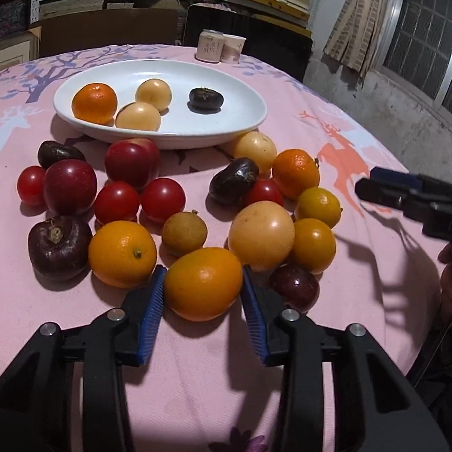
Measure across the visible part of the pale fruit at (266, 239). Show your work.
Physical span ≈ 3.7 cm
Opposite edges: (239, 212), (285, 258)
Span in pixels = sqrt((285 - 239)^2 + (258 - 212)^2) = 65 px
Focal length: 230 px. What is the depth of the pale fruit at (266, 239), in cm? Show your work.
Depth = focal length * physical span / span in pixels = 230 * 3.7 / 65 = 13.1 cm
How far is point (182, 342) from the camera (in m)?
0.10
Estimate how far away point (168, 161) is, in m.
0.20
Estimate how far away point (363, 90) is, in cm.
111.0
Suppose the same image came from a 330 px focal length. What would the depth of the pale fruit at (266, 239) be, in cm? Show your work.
Depth = focal length * physical span / span in pixels = 330 * 3.7 / 65 = 18.8 cm
